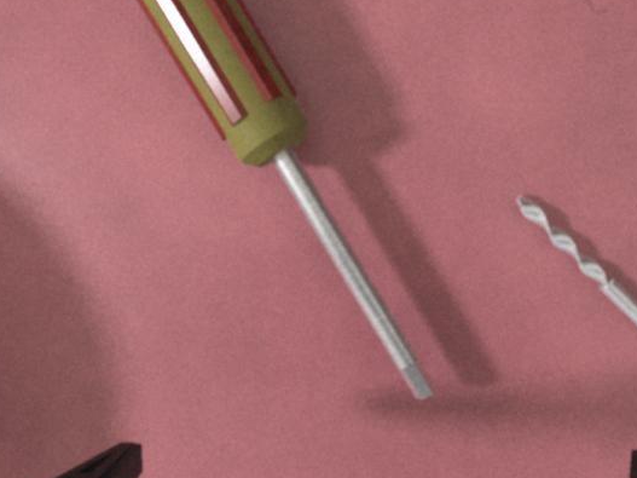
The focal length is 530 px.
In the comparison of the screwdriver near 262,125 and the point at 287,306, the gripper's nearest is the point at 287,306.
In the comparison of the point at 119,310 and the point at 303,466, the gripper's nearest is the point at 303,466.
As far as I can tell, the drill bit near 600,276 is 14cm from the camera.
The up/down move of the end effector in its own frame that lines it up with the drill bit near 600,276 is 4cm up.
Relative to the gripper, the drill bit near 600,276 is on the right.
